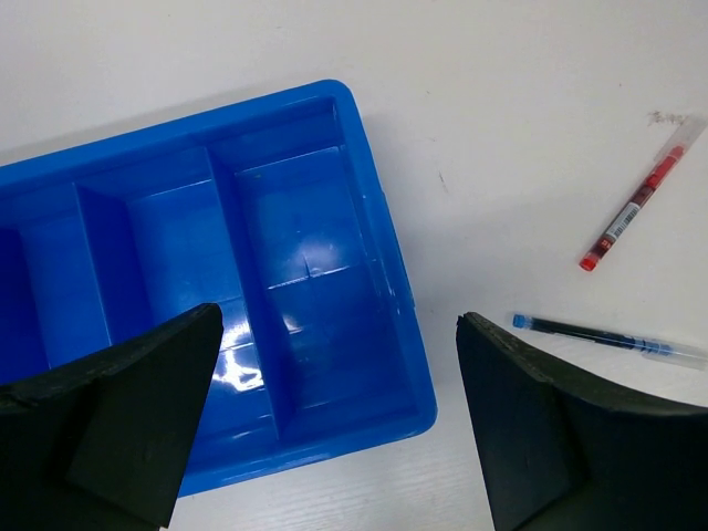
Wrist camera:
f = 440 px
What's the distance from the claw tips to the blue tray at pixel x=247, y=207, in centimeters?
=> Roughly 19.2 cm.
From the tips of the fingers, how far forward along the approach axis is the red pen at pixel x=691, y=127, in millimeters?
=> Roughly 206 mm.
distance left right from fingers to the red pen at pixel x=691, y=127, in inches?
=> Right: 10.1 in.
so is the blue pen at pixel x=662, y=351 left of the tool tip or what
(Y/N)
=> N.
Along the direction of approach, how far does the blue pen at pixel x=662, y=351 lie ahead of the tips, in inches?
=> Roughly 2.8 in.
